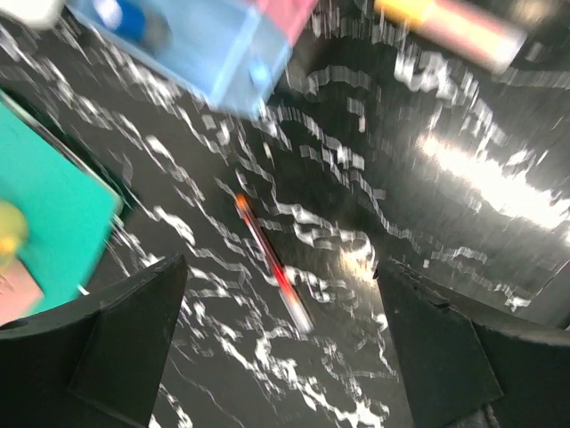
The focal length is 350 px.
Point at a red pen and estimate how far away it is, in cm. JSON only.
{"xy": [289, 294], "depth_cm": 33.0}
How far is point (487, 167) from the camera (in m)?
0.279
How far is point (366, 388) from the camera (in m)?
0.323
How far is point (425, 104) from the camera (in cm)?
28.8
